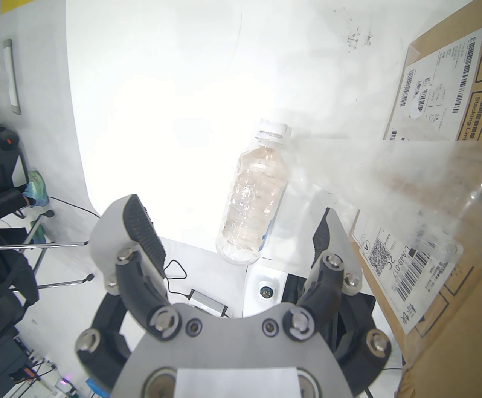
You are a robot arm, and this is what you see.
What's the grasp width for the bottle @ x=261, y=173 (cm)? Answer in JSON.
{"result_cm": 5.9}
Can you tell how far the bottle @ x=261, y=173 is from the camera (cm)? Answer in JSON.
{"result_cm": 19.5}
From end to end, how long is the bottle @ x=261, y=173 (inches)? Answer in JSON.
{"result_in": 6.9}
